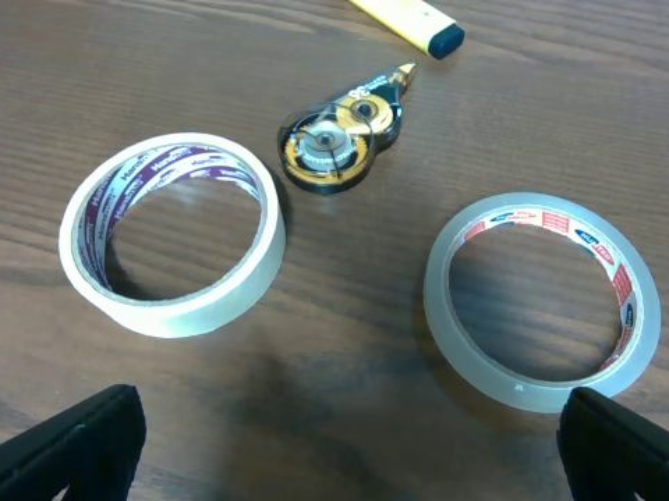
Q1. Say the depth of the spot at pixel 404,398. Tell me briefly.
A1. Measured from the camera, the spot at pixel 404,398 is 0.172m away.

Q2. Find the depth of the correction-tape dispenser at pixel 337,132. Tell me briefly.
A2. The distance from the camera to the correction-tape dispenser at pixel 337,132 is 0.222m.

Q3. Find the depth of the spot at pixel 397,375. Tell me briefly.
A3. Measured from the camera, the spot at pixel 397,375 is 0.177m away.

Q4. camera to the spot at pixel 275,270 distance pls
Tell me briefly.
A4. The camera is separated from the spot at pixel 275,270 by 0.198m.

